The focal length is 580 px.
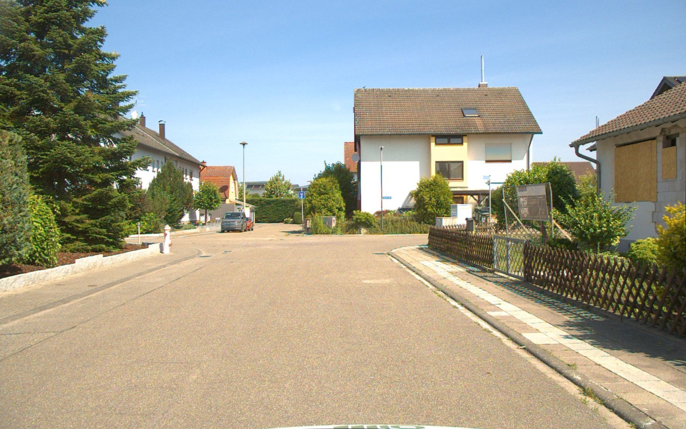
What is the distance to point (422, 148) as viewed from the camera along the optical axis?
141 feet

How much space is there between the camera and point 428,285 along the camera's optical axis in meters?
11.8

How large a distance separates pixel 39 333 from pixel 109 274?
6.52m

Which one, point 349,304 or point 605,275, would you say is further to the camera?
point 349,304

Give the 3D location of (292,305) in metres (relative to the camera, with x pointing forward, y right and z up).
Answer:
(9.01, -0.89, -1.40)

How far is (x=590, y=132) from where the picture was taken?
1833 cm

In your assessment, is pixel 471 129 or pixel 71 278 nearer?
pixel 71 278

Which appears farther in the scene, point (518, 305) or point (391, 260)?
point (391, 260)

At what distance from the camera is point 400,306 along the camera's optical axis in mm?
9003

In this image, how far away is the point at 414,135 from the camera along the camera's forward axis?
42.9 metres

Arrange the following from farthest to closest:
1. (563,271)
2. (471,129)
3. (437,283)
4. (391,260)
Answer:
1. (471,129)
2. (391,260)
3. (437,283)
4. (563,271)

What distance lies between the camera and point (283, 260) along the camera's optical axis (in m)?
17.4

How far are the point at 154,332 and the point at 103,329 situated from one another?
80 cm

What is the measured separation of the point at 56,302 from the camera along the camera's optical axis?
32.2 ft

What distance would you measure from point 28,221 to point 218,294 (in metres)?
4.70

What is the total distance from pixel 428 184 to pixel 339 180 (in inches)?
580

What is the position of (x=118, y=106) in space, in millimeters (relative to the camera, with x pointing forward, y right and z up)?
(18924, -7539, 3275)

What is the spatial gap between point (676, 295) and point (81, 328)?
24.0 feet

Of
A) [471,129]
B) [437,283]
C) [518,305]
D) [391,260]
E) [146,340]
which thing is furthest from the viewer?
[471,129]

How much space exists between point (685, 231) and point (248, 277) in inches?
344

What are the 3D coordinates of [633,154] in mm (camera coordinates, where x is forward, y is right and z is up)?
(16487, 8139, 1544)

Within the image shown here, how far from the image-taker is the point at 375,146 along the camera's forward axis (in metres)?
43.0

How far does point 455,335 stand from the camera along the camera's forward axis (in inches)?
273
